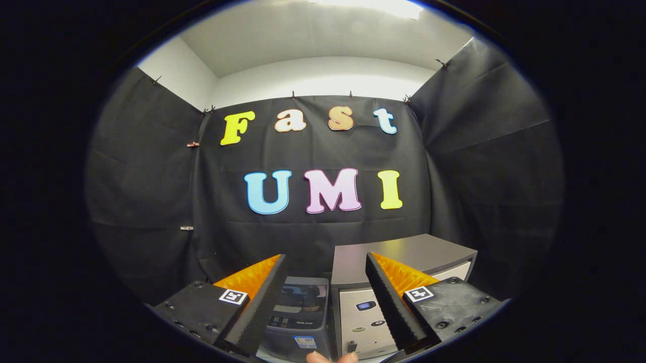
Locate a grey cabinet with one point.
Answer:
(404, 254)

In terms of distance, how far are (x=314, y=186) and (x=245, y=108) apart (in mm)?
1030

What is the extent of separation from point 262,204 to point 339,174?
0.55 m

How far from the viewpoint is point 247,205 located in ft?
3.31

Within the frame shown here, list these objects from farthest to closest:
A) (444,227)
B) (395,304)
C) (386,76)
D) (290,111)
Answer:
1. (386,76)
2. (290,111)
3. (444,227)
4. (395,304)

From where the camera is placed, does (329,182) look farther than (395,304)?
Yes

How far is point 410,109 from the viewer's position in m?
1.18

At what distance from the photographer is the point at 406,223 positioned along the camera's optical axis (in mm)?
1020

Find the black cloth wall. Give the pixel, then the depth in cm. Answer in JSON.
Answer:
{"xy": [313, 237], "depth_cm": 99.3}

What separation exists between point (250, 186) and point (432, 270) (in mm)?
1101

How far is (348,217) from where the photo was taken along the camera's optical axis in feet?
3.37

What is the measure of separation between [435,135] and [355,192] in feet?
2.43

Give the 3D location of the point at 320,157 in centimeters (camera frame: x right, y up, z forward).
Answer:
(-3.8, 24.4, 110.1)

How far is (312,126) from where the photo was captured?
45.22 inches

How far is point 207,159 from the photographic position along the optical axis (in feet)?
3.46

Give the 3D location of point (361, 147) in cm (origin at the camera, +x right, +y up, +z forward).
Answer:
(25.1, 33.1, 112.8)

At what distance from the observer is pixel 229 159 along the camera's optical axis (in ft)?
3.50

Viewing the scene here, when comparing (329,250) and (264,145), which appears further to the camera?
(264,145)

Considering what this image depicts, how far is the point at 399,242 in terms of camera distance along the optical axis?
56.0cm
